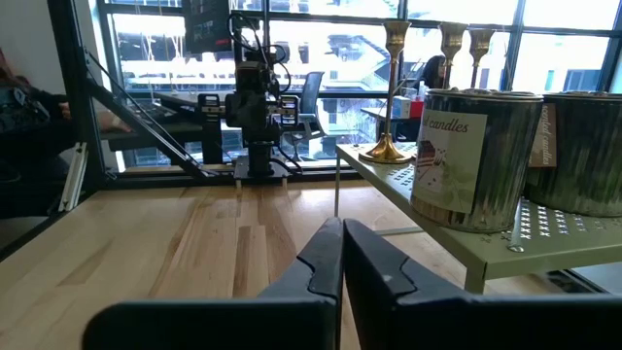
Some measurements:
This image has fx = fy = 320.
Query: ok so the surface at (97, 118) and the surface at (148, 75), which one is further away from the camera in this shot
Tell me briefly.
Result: The more distant is the surface at (148, 75).
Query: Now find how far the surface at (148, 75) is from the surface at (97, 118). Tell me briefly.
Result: Close to 293.4 cm.
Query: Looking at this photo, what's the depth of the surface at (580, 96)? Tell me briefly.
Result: Depth: 22.3 cm.
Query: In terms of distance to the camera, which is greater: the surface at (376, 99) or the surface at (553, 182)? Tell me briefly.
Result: Farther: the surface at (376, 99)
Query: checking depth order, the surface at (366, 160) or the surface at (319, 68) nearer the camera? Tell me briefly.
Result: The surface at (366, 160) is in front.
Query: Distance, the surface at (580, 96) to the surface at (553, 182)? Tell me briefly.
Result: It comes to 6.4 cm.
